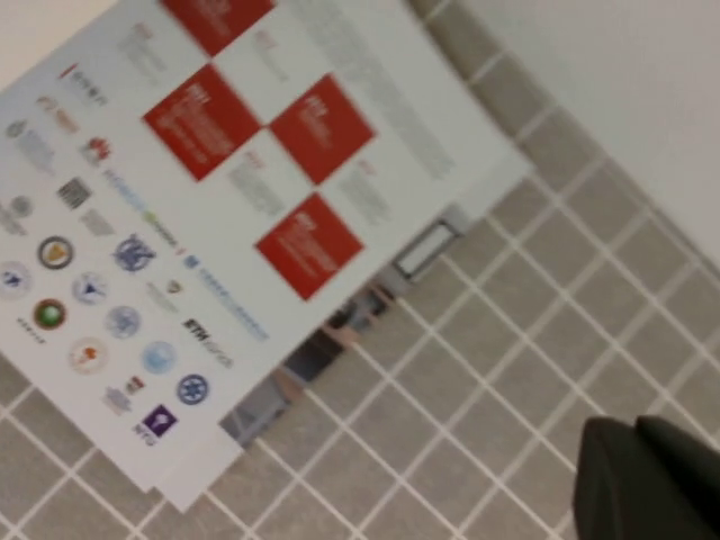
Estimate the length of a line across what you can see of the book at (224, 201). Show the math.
Real span ≈ 20.9 cm
Endpoints: (66, 41), (333, 311)
Apparent span = sqrt((333 - 66)^2 + (311 - 41)^2) = 380 px
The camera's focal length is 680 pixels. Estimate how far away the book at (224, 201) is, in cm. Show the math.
Distance from the camera = focal length * real span / apparent span = 680 * 20.9 / 380 = 37.4 cm
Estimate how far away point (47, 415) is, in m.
0.380
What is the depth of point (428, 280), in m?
0.431
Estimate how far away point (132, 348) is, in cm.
36.9
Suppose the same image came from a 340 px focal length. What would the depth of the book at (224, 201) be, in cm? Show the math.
Distance from the camera = focal length * real span / apparent span = 340 * 20.9 / 380 = 18.7 cm
